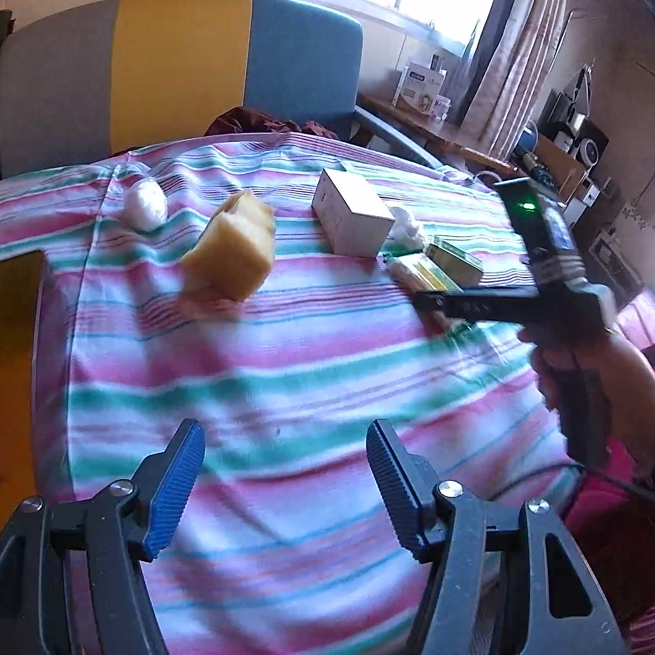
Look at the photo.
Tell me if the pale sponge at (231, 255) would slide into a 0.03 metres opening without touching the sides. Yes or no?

No.

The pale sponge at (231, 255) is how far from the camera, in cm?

It's roughly 21.6 centimetres from the lens.

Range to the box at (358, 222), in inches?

It's 11.2 inches away.

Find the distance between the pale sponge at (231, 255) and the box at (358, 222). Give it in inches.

They're about 5.3 inches apart.

